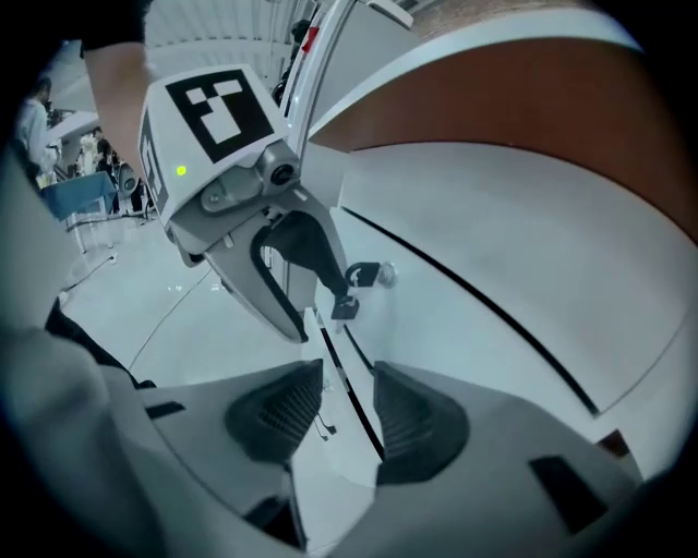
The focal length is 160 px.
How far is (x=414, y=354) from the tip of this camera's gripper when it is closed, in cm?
5.9

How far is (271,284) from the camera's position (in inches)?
4.26

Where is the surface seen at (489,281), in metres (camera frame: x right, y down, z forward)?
(0.074, 0.002, 0.073)

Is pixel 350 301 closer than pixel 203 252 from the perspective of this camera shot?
No

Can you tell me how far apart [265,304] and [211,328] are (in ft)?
2.834

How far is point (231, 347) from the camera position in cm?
60.9

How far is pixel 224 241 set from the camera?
8.7 centimetres

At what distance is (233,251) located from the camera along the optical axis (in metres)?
0.092

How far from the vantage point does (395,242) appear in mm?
141

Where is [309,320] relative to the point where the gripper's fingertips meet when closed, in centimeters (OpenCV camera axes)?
(-8.2, 3.7, 22.4)

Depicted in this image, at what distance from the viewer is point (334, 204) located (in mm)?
625

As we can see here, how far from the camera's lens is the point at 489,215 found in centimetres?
6.9

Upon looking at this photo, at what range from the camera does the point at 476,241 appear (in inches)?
3.08

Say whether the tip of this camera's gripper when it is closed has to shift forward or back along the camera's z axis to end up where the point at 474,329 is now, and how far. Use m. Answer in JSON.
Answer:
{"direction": "back", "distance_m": 0.028}

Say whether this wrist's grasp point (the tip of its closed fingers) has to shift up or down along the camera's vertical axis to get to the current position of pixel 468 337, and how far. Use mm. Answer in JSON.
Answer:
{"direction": "up", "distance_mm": 18}

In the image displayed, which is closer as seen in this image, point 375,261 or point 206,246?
point 206,246

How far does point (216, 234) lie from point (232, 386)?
0.085 meters

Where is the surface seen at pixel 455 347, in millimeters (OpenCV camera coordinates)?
(66, 44, 89)

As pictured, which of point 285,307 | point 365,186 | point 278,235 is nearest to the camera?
point 285,307

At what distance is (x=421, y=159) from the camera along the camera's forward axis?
102 millimetres

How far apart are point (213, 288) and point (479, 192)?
48.86 inches

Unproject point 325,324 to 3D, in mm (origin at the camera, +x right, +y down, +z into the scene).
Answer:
(-45, 80, 276)

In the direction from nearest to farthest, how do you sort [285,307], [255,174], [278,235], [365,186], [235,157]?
[235,157]
[255,174]
[285,307]
[278,235]
[365,186]

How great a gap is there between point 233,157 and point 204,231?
4.6 cm

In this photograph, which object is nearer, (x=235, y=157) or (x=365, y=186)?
(x=235, y=157)

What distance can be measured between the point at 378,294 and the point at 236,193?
0.142 meters

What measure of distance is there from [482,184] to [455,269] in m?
0.053
